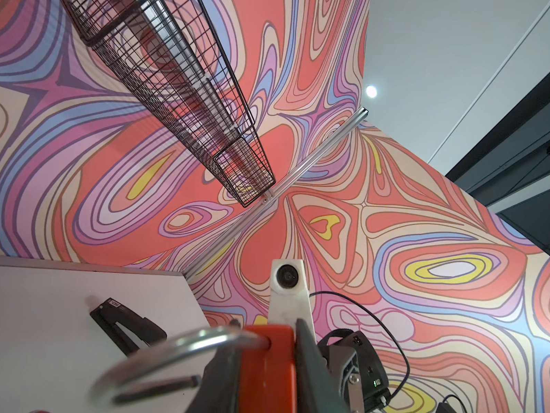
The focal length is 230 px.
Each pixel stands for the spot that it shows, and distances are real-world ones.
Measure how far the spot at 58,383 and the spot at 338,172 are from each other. 0.903 m
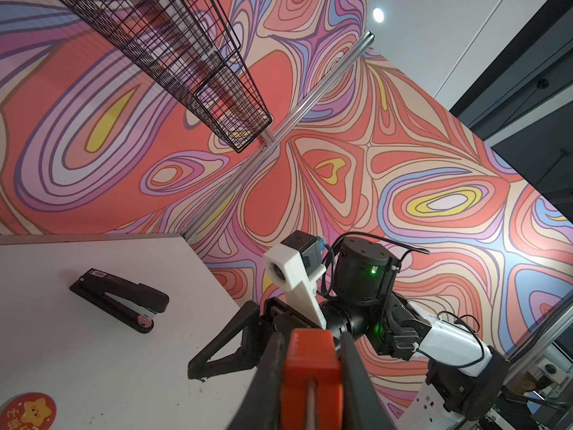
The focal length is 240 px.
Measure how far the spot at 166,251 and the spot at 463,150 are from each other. 0.984 m
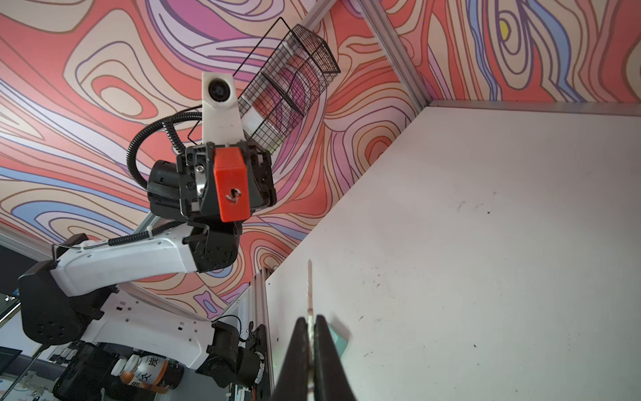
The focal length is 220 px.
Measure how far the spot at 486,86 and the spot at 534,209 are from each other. 0.316 m
